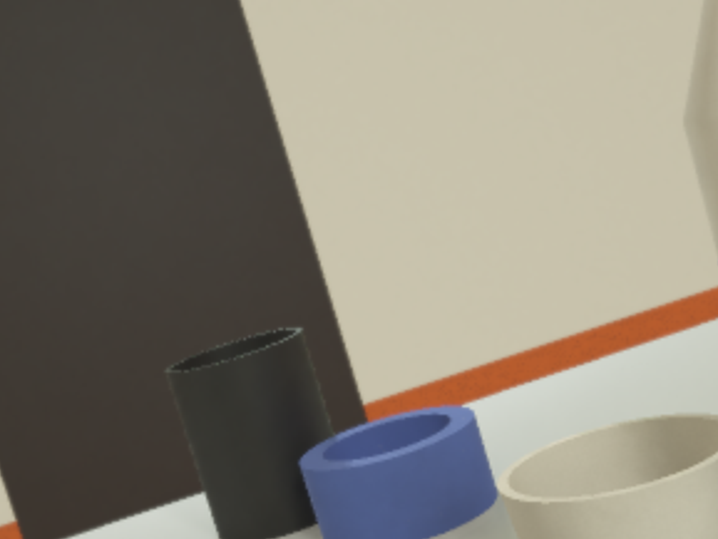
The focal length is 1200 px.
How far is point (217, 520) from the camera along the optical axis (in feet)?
2.42

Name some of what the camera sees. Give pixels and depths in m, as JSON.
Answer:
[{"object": "mug", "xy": [252, 430], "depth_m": 0.711}]

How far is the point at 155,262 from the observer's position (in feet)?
7.56

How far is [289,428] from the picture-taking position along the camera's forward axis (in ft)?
2.35

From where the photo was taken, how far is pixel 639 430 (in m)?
0.35

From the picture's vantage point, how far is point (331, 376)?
2.38 m
